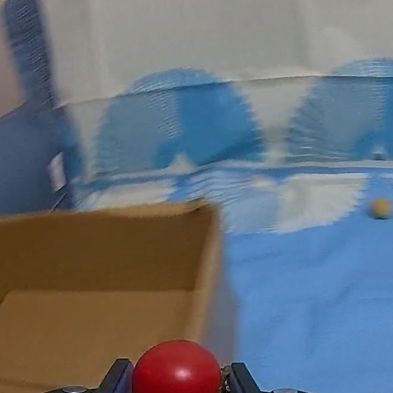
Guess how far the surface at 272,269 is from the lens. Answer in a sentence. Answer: In this image, the depth of the surface at 272,269 is roughly 49.4 cm.
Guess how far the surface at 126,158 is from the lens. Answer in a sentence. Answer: In this image, the depth of the surface at 126,158 is roughly 70.0 cm.
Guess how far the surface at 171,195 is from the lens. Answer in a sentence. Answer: In this image, the depth of the surface at 171,195 is roughly 68.1 cm.
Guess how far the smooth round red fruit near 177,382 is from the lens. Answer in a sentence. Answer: In this image, the depth of the smooth round red fruit near 177,382 is roughly 11.8 cm.
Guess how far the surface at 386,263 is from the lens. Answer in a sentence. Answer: In this image, the depth of the surface at 386,263 is roughly 46.0 cm.
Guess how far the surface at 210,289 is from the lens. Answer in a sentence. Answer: In this image, the depth of the surface at 210,289 is roughly 30.9 cm.
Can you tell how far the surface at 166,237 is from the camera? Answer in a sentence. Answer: The picture puts the surface at 166,237 at a depth of 41.8 cm.
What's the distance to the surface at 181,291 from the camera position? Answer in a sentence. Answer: The z-distance from the camera to the surface at 181,291 is 44.9 cm.
